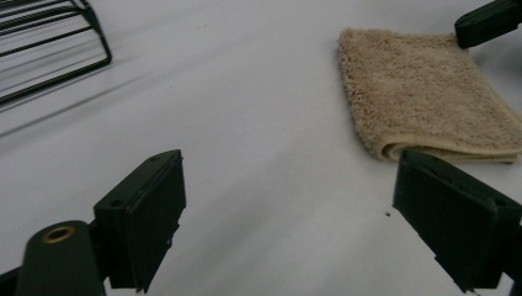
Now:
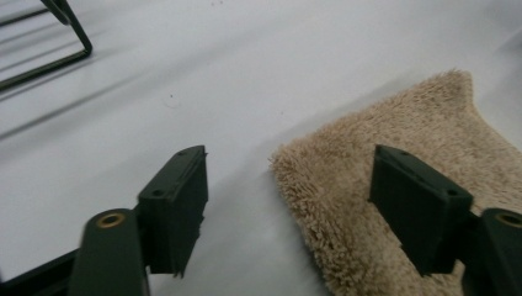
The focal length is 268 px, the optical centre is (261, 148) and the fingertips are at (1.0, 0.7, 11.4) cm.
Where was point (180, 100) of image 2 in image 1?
[177, 90]
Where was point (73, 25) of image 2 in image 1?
[101, 39]
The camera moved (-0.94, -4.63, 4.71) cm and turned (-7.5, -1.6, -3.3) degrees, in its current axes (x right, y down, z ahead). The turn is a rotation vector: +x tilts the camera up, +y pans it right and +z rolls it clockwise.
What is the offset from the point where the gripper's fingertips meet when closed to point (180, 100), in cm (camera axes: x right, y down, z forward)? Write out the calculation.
Match in image 1: (177, 90)
Lens distortion: small
Without the rotation = (177, 90) rotated by (7.5, 1.6, 3.3) degrees = (187, 48)
Parallax in y = 48 - 100 = -52 px
Pixels from centre = 48 - 148 = -100 px
Depth = (focal length * move down - pixels from centre * move ahead) / parallax = (268 * (-4.63) - (-100) * 4.71) / (-52) = (-1240.84 - (-471)) / (-52) = -769.84 / (-52) = 14.8 cm
Right of the camera = (x - centre x) * depth / focal length = (180 - 261) * 14.8 / 268 = -4.5 cm
Down from the camera = (y - centre y) * depth / focal length = (100 - 148) * 14.8 / 268 = -2.7 cm
From the fingertips = (right, down, depth) - fingertips = (-4.5, -2.7, 14.8) - (1.0, 0.7, 11.4) = (-5.5, -3.4, 3.4) cm
If I closed now, would that point be between the fingertips? no
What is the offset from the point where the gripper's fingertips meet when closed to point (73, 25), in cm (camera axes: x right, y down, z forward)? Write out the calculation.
Match in image 1: (101, 39)
Lens distortion: small
Without the rotation = (101, 39) rotated by (7.5, 1.6, 3.3) degrees = (109, -12)
Parallax in y = -12 - 25 = -37 px
Pixels from centre = -12 - 148 = -160 px
Depth = (focal length * move down - pixels from centre * move ahead) / parallax = (268 * (-4.63) - (-160) * 4.71) / (-37) = (-1240.84 - (-753.6)) / (-37) = -487.24 / (-37) = 13.2 cm
Right of the camera = (x - centre x) * depth / focal length = (73 - 261) * 13.2 / 268 = -9.3 cm
Down from the camera = (y - centre y) * depth / focal length = (25 - 148) * 13.2 / 268 = -6.1 cm
From the fingertips = (right, down, depth) - fingertips = (-9.3, -6.1, 13.2) - (1.0, 0.7, 11.4) = (-10.3, -6.8, 1.8) cm
If I closed now, would that point be between the fingertips? no
